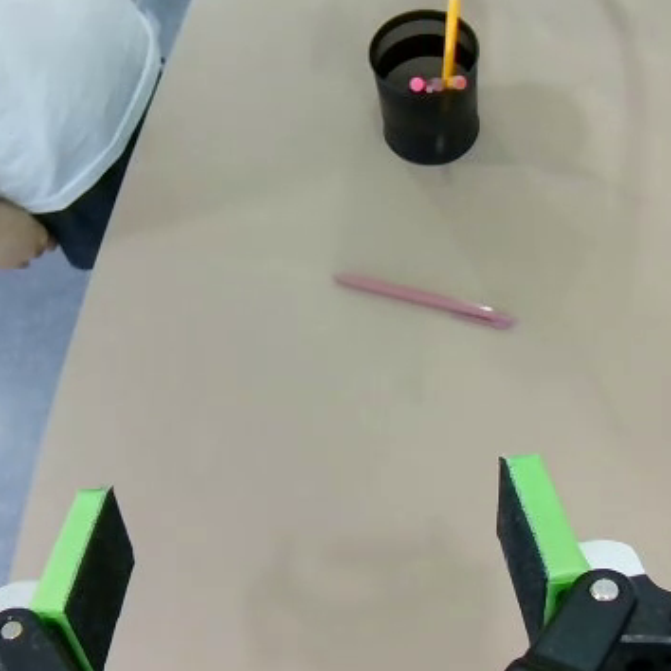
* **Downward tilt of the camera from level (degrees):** 70
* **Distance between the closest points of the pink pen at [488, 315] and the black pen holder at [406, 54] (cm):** 10
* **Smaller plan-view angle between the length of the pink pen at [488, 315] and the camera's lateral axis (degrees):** 19
